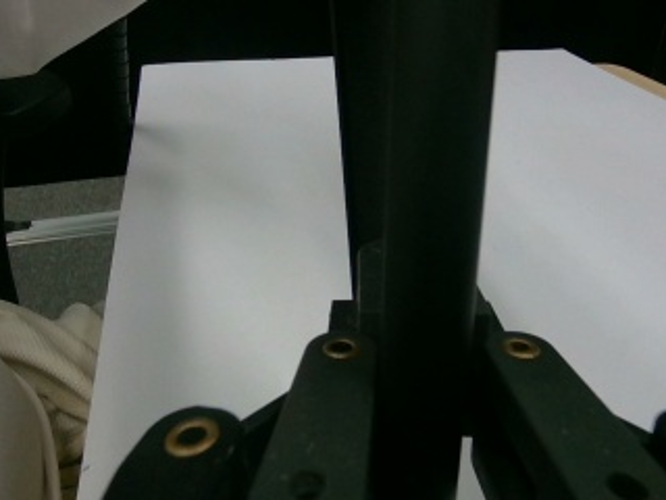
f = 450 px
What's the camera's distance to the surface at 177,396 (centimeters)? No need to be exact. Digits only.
18
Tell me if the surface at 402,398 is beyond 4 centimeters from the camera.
yes
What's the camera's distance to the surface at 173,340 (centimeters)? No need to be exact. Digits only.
20
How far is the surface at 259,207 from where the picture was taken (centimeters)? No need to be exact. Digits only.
27
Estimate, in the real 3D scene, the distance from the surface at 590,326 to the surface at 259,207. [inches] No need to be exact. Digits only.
7
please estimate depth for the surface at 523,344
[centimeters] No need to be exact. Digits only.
8
